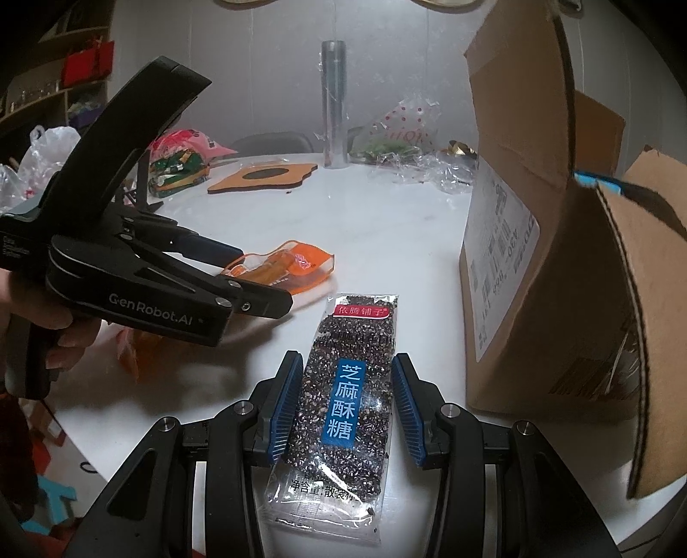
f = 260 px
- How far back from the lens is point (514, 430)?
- 0.061 m
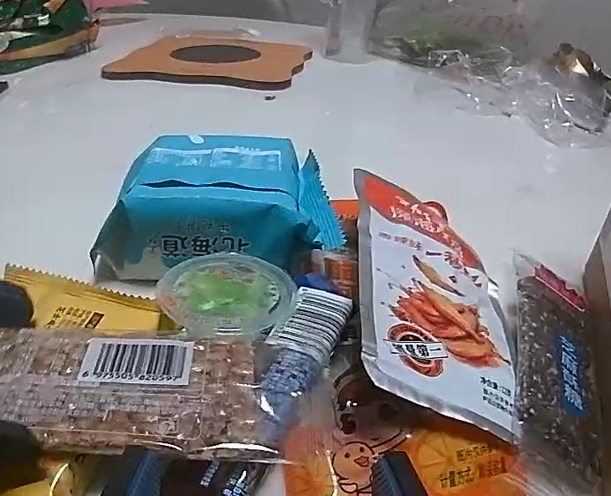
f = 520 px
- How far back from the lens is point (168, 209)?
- 0.184 m
